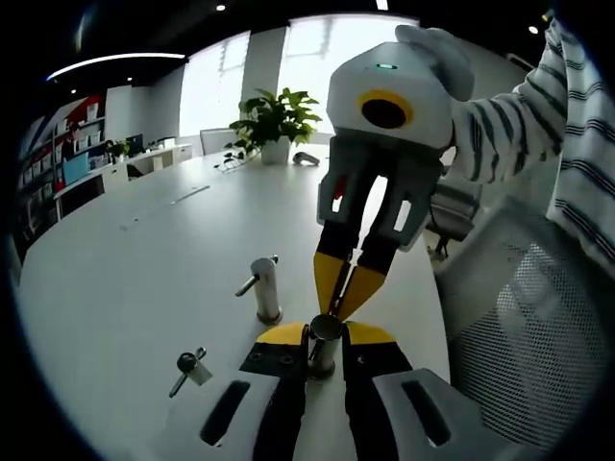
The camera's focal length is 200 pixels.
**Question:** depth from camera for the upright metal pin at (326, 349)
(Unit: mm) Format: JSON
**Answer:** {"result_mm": 113}

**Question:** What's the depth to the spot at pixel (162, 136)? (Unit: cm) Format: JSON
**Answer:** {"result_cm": 309.2}

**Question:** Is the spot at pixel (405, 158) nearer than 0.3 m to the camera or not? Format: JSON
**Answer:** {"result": true}

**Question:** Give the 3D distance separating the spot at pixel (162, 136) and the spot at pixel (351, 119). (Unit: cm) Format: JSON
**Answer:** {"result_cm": 509.4}

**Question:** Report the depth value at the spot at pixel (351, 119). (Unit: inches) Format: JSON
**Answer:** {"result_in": 3.9}

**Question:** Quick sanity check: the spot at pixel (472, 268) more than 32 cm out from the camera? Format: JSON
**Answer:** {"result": false}

